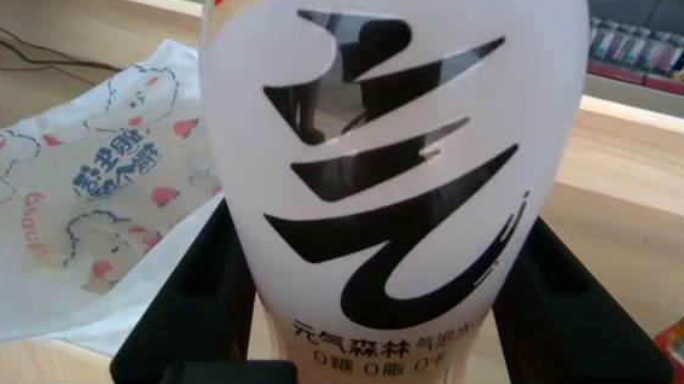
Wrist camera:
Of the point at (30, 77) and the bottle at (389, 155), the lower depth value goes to the bottle at (389, 155).
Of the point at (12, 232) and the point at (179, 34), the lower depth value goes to the point at (12, 232).
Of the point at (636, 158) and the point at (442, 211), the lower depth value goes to the point at (442, 211).
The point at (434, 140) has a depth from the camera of 6 cm.
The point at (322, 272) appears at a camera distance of 7 cm.
